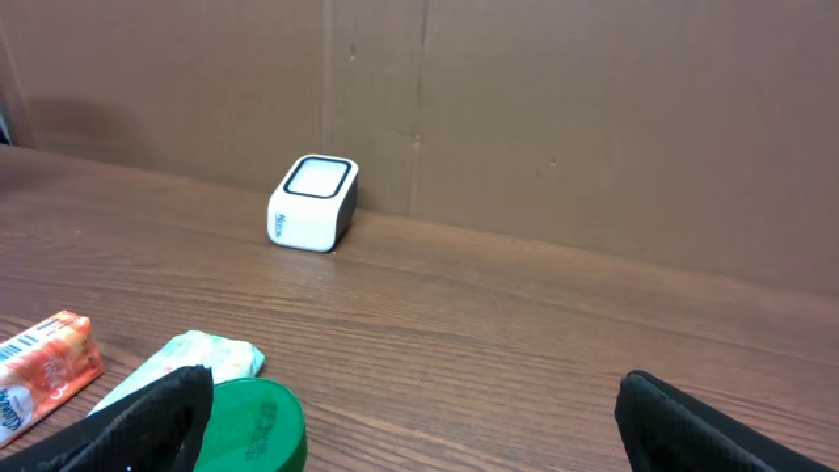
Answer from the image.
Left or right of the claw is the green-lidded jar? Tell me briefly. Easy: left.
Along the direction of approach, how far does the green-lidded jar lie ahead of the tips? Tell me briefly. Roughly 6.9 centimeters.
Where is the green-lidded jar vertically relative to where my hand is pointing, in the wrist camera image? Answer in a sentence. Moving 9.6 centimeters down aligns it.
